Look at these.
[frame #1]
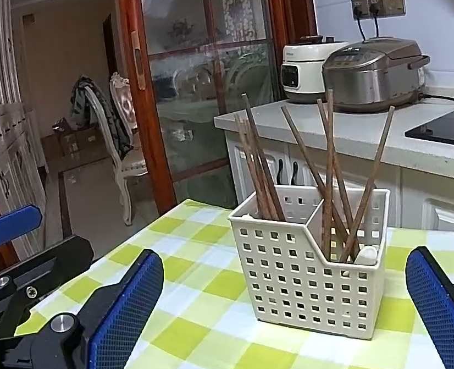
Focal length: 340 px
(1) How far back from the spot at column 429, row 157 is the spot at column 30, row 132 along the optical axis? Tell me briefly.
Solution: Roughly 359 cm farther from the camera.
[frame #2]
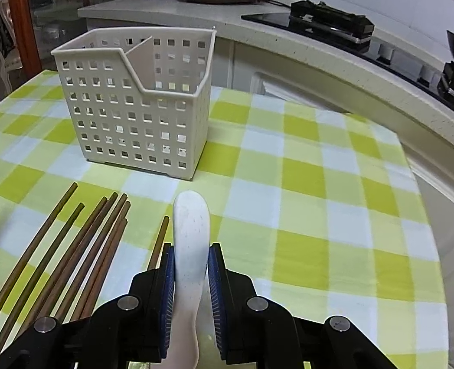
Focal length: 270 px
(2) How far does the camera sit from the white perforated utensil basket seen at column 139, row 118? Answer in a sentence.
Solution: The camera is 24 cm from the white perforated utensil basket seen at column 139, row 118.
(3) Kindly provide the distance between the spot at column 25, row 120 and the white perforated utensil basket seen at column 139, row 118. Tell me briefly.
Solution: Looks like 29 cm.
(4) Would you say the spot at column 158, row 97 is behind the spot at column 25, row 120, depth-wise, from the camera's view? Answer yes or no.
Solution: No
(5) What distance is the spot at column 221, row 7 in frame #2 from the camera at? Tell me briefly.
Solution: Roughly 70 cm from the viewpoint.
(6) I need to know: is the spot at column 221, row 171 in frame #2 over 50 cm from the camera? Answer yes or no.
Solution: No
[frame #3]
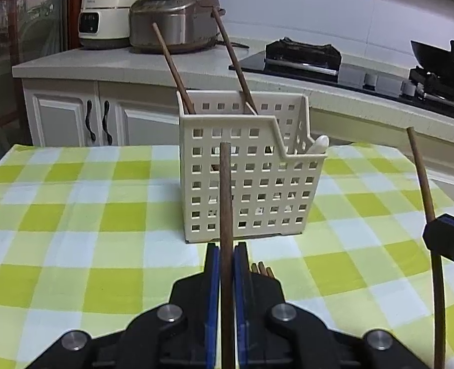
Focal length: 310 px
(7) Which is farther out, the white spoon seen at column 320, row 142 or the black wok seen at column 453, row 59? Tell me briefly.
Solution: The black wok, by depth.
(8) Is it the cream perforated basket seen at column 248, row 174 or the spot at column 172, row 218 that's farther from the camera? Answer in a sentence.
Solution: The more distant is the spot at column 172, row 218.
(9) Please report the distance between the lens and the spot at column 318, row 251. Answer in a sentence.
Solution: The camera is 34 cm from the spot at column 318, row 251.
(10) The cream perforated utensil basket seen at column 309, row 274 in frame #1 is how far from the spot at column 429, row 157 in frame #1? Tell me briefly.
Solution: Somewhere around 39 cm.
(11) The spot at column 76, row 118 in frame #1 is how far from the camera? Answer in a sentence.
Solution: It's 225 cm away.
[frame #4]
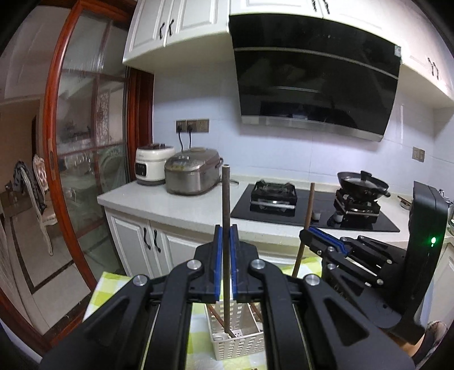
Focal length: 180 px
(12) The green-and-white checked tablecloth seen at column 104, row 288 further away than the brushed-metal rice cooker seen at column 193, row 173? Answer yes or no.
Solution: No
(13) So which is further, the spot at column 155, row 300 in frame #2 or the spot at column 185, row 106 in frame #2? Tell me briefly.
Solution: The spot at column 185, row 106 in frame #2, I'd say.
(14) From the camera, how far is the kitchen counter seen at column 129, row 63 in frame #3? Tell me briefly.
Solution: Looks like 77 cm.
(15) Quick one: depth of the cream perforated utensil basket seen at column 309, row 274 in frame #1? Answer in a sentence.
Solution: The depth is 32 cm.
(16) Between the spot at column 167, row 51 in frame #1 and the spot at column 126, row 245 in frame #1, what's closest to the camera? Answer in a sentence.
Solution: The nearer one is the spot at column 126, row 245 in frame #1.
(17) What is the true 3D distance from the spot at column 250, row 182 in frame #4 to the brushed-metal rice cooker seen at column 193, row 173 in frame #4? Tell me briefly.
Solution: About 41 cm, straight-line.
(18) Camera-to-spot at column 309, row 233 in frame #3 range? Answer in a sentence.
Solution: I'd say 37 cm.
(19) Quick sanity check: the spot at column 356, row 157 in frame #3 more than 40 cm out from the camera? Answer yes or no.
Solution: Yes
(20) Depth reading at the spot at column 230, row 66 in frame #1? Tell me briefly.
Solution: About 144 cm.
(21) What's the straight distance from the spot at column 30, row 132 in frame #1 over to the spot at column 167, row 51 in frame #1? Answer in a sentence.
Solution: I'd say 379 cm.
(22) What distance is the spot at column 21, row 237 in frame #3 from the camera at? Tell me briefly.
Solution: Close to 31 cm.
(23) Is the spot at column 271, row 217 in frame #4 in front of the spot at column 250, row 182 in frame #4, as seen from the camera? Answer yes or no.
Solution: Yes
